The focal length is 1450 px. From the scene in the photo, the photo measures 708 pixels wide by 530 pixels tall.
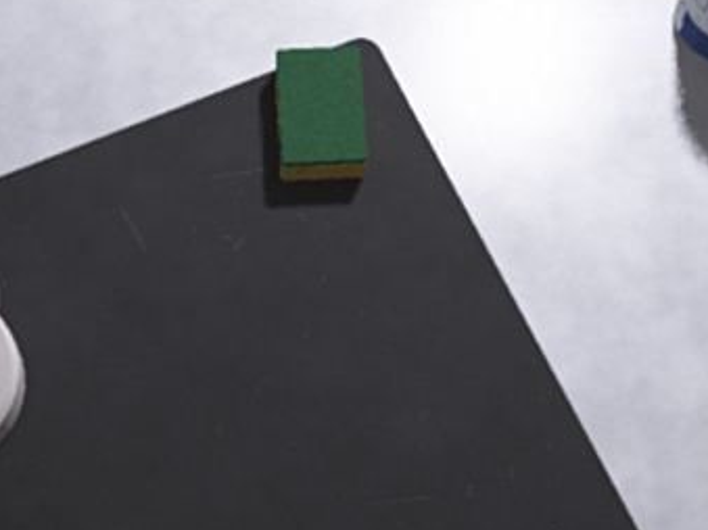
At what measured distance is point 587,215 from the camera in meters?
1.097

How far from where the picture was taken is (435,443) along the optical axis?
102.0 cm

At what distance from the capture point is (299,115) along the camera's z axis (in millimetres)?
1082

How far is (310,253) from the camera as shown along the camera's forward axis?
3.514ft
